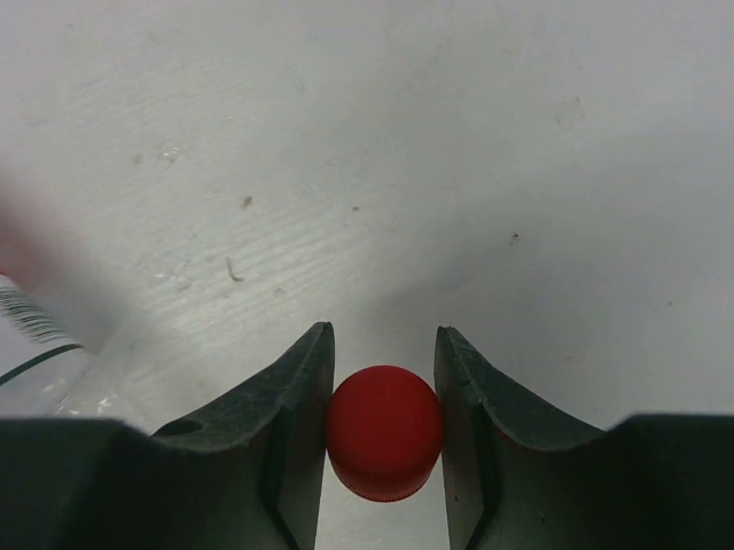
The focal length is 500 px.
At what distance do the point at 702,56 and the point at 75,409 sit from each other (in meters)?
0.287

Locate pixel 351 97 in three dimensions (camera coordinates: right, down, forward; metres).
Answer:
(-0.006, -0.069, 0.195)

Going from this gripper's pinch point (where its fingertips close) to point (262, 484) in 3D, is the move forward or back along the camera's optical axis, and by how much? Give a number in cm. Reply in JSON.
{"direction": "back", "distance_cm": 8.0}

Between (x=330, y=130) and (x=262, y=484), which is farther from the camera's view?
(x=330, y=130)

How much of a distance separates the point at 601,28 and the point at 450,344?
0.151m

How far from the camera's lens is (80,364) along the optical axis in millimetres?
187

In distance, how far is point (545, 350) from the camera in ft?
0.639

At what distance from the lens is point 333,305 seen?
0.198m

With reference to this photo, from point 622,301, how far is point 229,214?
15.9 centimetres

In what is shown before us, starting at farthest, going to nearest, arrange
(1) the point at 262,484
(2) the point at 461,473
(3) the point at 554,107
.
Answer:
(3) the point at 554,107, (2) the point at 461,473, (1) the point at 262,484

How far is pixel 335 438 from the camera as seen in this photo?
114 mm

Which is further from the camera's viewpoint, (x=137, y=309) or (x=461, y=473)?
(x=137, y=309)

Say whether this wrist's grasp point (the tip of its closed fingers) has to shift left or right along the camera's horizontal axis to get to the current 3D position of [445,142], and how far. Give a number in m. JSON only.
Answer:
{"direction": "right", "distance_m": 0.026}

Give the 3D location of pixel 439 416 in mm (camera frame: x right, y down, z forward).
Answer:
(18, 34, 118)

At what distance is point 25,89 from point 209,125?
0.073 meters

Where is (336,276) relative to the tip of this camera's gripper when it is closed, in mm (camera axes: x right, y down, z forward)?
(-17, -17, 48)

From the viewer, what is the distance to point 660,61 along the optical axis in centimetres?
18.9

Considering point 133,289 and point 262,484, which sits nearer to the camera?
point 262,484

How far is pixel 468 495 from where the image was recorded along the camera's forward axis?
8.2 cm

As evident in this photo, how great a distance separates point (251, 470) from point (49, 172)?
0.187m

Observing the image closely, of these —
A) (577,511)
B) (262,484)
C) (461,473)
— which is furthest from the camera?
(461,473)

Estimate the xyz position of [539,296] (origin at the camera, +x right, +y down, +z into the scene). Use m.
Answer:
(0.069, 0.008, 0.194)

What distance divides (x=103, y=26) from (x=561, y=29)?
0.180m

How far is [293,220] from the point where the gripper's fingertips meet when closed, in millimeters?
71

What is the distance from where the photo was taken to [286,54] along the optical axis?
19.6 cm

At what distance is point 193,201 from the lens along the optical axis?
0.199 meters

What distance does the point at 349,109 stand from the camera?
0.195 meters
